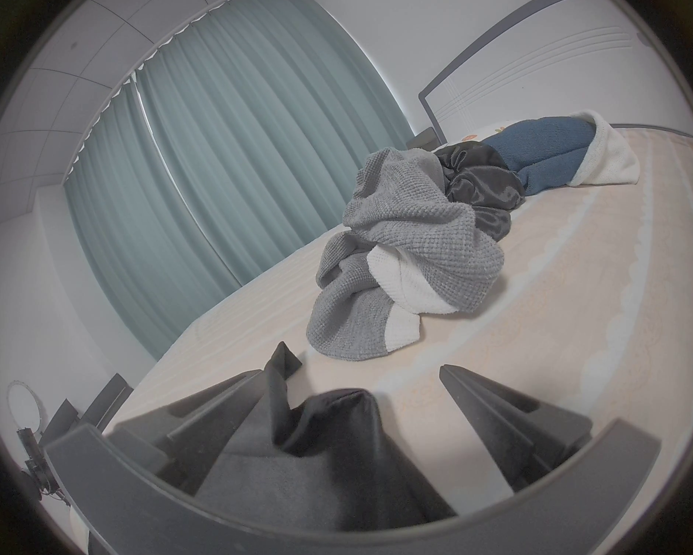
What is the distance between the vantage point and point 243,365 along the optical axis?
0.225 meters

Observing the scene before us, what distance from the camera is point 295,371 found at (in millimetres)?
163

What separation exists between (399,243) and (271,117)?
3.989 feet

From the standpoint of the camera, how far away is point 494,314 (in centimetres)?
10.5

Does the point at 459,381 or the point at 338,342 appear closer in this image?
the point at 459,381

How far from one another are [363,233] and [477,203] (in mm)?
141

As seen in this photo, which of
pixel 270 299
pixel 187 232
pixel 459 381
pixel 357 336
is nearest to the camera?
pixel 459 381

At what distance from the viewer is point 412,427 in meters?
0.079

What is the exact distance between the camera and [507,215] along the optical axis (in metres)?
0.167

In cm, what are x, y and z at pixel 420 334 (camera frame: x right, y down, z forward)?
(5.2, 4.1, 12.8)

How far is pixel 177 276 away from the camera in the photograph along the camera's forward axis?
3.782 feet

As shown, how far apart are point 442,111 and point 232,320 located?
51.05 inches

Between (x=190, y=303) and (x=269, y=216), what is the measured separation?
0.961m

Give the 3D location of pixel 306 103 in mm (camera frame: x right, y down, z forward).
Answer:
(-228, -969, 824)

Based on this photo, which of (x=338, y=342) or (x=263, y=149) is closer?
(x=338, y=342)

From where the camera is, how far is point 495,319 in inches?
4.03

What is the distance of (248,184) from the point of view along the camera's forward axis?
98.4 cm

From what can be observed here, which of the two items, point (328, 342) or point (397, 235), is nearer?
point (397, 235)

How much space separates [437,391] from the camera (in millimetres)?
89

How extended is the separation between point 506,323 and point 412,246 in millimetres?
78

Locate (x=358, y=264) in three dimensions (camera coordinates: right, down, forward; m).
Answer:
(0.012, -0.012, 0.185)

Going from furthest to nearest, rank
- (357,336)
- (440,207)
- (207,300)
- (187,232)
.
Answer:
1. (207,300)
2. (187,232)
3. (357,336)
4. (440,207)

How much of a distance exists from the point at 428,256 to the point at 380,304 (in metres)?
0.061
